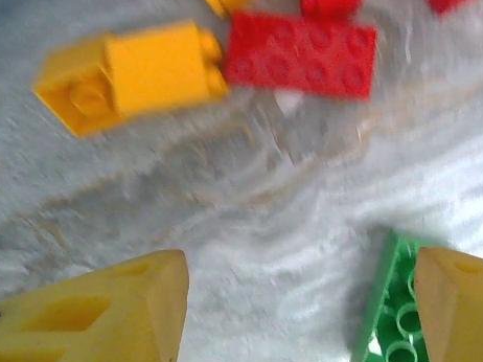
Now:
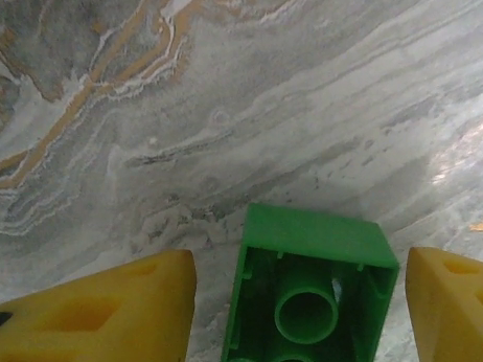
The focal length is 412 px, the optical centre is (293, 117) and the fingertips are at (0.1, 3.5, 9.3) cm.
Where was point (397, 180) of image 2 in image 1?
[465, 227]
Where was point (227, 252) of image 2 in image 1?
[370, 256]
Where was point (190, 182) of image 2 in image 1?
[357, 214]
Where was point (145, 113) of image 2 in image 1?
[340, 175]
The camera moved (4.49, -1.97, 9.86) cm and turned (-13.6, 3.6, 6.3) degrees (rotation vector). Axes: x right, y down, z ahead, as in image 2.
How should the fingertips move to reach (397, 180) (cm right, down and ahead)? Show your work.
In image 1: (465, 227)
Lens distortion: small
Corrected for the turn = (465, 227) rotated by (13.6, -3.6, -6.3) degrees = (436, 109)
Parallax in y = 109 − 180 = -71 px
Pixels from centre = 109 − 117 = -8 px
Depth = (focal length × move down − pixels from centre × move ahead) ÷ parallax = (412 × (-1.97) − (-8) × 9.86) ÷ (-71) = (-811.64 − (-78.88)) ÷ (-71) = -732.76 ÷ (-71) = 10.3 cm
Right of the camera = (x − centre x) × depth ÷ focal length = (397 − 293) × 10.3 ÷ 412 = 2.6 cm
Down from the camera = (y − centre y) × depth ÷ focal length = (180 − 117) × 10.3 ÷ 412 = 1.6 cm
From the fingertips = (right, down, depth) − fingertips = (2.6, 1.6, 10.3) − (0.1, 3.5, 9.3) = (2.5, -1.9, 1.0) cm
Between the fingers? no
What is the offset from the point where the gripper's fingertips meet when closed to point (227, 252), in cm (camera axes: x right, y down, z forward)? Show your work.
In image 1: (370, 256)
Lens distortion: small
Corrected for the turn = (370, 256) rotated by (13.6, -3.6, -6.3) degrees = (349, 145)
Parallax in x = 349 − 227 = 122 px
Pixels from centre = 349 − 293 = 56 px
Depth = (focal length × move right − pixels from centre × move ahead) ÷ parallax = (412 × 4.49 − 56 × 9.86) ÷ 122 = (1849.88 − 552.16) ÷ 122 = 1297.72 ÷ 122 = 10.6 cm
Right of the camera = (x − centre x) × depth ÷ focal length = (227 − 293) × 10.6 ÷ 412 = -1.7 cm
Down from the camera = (y − centre y) × depth ÷ focal length = (252 − 117) × 10.6 ÷ 412 = 3.5 cm
From the fingertips = (right, down, depth) − fingertips = (-1.7, 3.5, 10.6) − (0.1, 3.5, 9.3) = (-1.8, 0.0, 1.3) cm
Between the fingers? maybe
